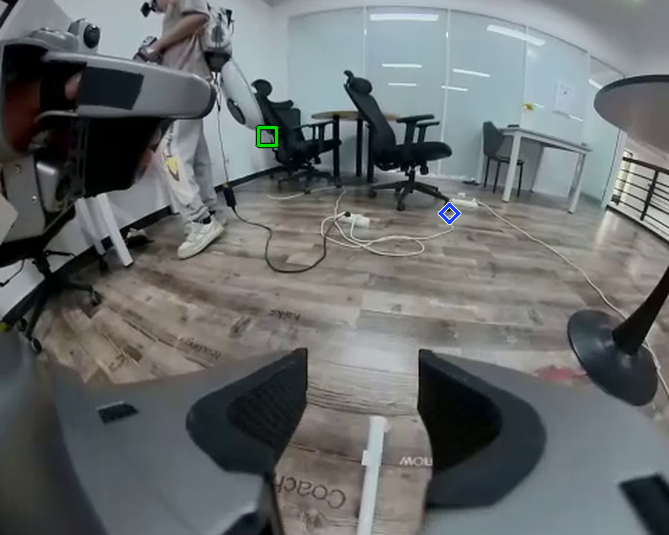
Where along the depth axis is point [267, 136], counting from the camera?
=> Somewhere near 2.65 m.
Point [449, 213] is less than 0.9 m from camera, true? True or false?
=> False
